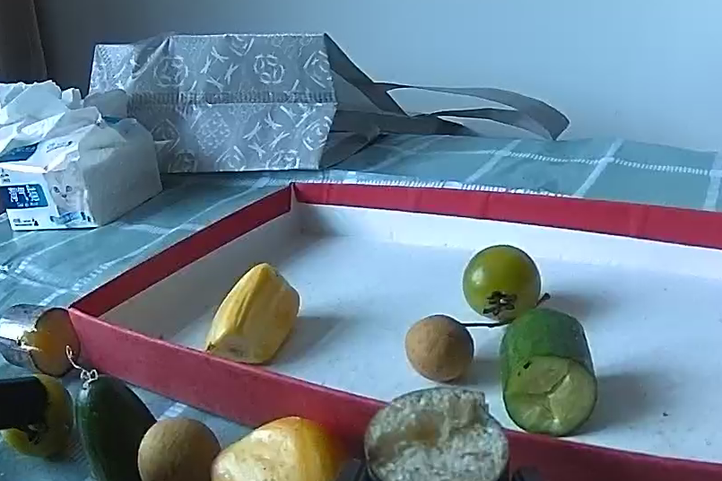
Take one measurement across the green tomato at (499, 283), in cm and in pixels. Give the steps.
Actual size: about 3.5 cm
Edge pixels: (468, 305), (533, 261)
Apparent size = sqrt((533 - 468)^2 + (305 - 261)^2) = 78 px
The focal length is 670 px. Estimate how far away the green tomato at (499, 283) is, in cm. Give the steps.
Distance = focal length * actual size / apparent size = 670 * 3.5 / 78 = 30.1 cm
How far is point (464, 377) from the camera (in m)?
0.27
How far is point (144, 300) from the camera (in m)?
0.33
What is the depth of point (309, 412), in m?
0.22
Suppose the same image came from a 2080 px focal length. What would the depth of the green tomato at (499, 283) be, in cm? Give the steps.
Distance = focal length * actual size / apparent size = 2080 * 3.5 / 78 = 93.3 cm
